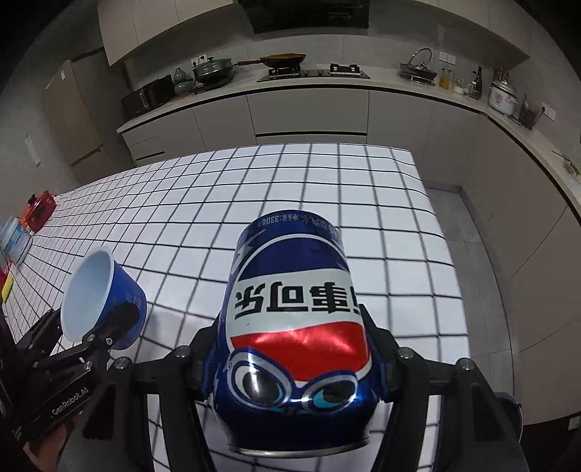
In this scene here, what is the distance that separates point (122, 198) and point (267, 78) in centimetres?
137.6

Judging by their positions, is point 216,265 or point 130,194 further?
point 130,194

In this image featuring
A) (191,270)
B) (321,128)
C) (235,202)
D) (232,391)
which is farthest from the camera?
(321,128)

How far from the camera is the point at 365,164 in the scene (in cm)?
30.5

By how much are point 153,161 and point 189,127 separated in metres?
0.600

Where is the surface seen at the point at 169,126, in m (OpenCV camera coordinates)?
(-0.984, -0.983, 1.382)

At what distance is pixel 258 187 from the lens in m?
0.294

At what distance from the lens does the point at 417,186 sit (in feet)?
0.885

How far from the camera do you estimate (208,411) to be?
134 mm

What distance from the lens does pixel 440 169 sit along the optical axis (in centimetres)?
135.2

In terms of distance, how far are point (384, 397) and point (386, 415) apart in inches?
3.95

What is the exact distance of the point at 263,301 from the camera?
7.9 centimetres

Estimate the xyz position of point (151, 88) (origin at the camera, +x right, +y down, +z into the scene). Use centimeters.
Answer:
(-119.7, -137.5, 122.3)

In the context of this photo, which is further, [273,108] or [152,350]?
[273,108]

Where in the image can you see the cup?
(104,294)

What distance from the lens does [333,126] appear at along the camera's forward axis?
4.231ft

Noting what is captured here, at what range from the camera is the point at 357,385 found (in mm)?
62

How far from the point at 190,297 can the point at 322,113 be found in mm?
1408
